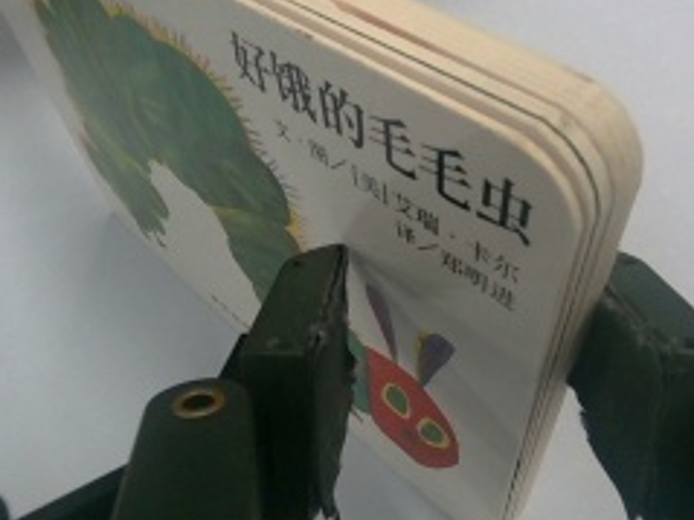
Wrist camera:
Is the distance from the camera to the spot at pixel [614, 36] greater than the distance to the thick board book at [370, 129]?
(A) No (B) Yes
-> (B) Yes
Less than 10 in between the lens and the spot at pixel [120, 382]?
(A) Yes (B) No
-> (A) Yes
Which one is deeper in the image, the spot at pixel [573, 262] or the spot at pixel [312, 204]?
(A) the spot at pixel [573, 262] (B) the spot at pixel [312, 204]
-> (B) the spot at pixel [312, 204]
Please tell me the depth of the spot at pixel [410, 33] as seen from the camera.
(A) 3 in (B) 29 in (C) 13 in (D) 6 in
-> (A) 3 in
